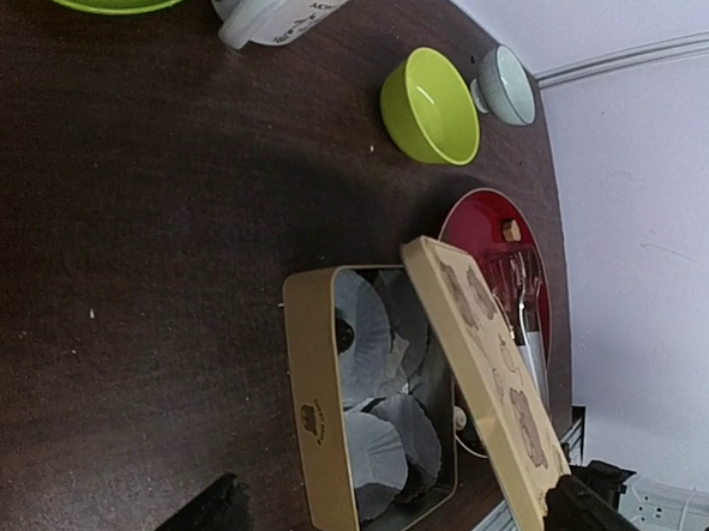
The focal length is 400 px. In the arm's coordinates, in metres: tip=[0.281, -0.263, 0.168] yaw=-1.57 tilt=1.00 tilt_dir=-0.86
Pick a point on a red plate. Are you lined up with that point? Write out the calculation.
Red plate: at (475, 219)
Going straight down, the gripper lands at: (179, 416)
Offset right in the picture ≈ 0.310 m
Offset up in the picture ≈ 0.191 m
Picture right, in the arm's axes = (cos(yaw), sin(yaw)) = (cos(-1.57), sin(-1.57)) = (0.001, -1.000)
Picture up, in the arm's axes = (-sin(yaw), cos(yaw)) = (1.000, 0.001)
Move = offset right * picture right + offset up * picture up = 0.310 * (0.001, -1.000) + 0.191 * (1.000, 0.001) = (0.191, -0.310) m
Target = tip + move = (0.281, -0.263) + (0.191, -0.310) = (0.472, -0.573) m
Length of the move = sqrt(0.191^2 + (-0.310)^2) = 0.364 m
Lined up (within 0.02 m)? 0.364 >= 0.02, so no
